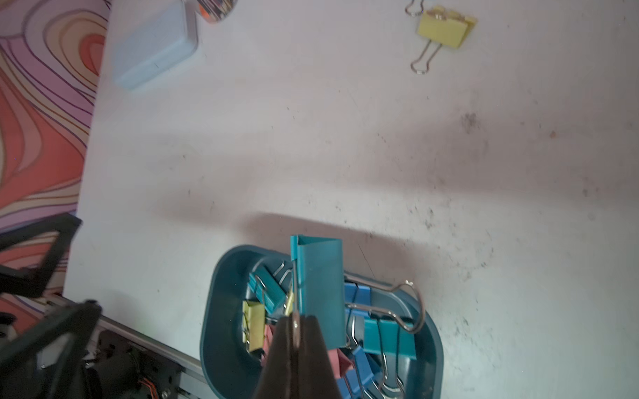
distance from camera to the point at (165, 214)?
Depth: 39.1 cm.
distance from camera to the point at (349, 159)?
Depth: 30.6 cm.
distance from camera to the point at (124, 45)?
Depth: 43.4 cm.
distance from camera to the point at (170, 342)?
Depth: 35.9 cm.
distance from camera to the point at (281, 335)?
Depth: 7.9 cm.
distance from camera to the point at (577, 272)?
Depth: 23.3 cm.
